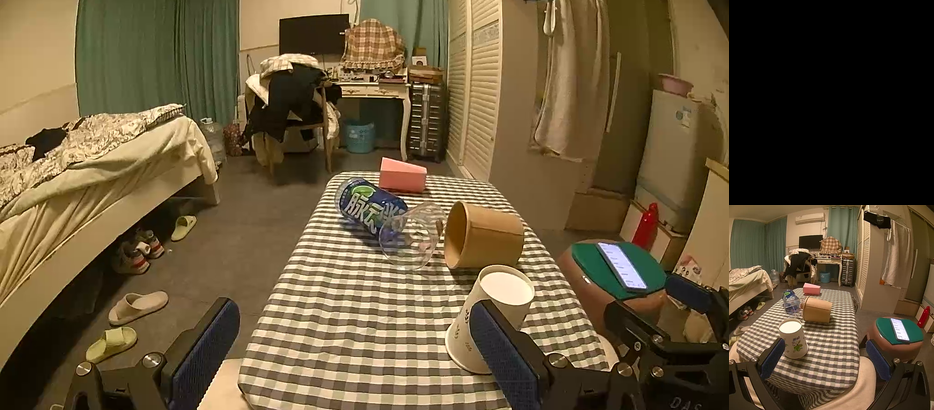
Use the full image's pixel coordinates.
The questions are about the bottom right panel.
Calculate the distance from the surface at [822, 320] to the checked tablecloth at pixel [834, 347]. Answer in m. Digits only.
0.097
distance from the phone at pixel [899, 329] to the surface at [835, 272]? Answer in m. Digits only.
2.446
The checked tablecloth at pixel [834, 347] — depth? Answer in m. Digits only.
0.243
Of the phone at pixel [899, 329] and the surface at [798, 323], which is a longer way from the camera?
phone at pixel [899, 329]
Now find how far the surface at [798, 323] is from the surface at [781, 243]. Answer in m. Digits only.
3.527
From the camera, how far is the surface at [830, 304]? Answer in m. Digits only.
0.307
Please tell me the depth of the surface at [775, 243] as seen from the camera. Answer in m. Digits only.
2.448
